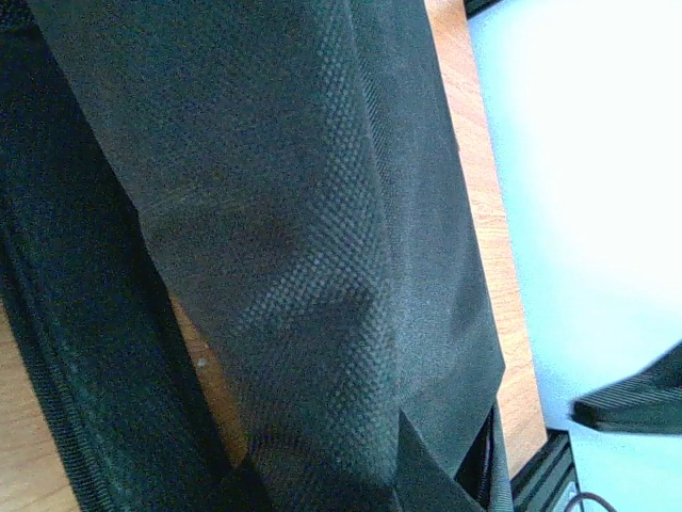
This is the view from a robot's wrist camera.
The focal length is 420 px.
Question: Of the surface at (644, 105) and the surface at (262, 351), which has the smaller depth? Answer in a sentence.
Answer: That would be the surface at (262, 351).

Question: At what distance from the camera does the surface at (327, 162) appear? Tell me briefly.
Answer: 2.9 inches or so.

Question: Which of the surface at (513, 22) or the surface at (653, 187) is the shorter distance from the camera? Answer in a sentence.
Answer: That's the surface at (653, 187).

Question: I'm wondering how far the surface at (654, 121) is from the surface at (607, 84). Answer in a sentence.
Answer: It's about 3.3 inches.

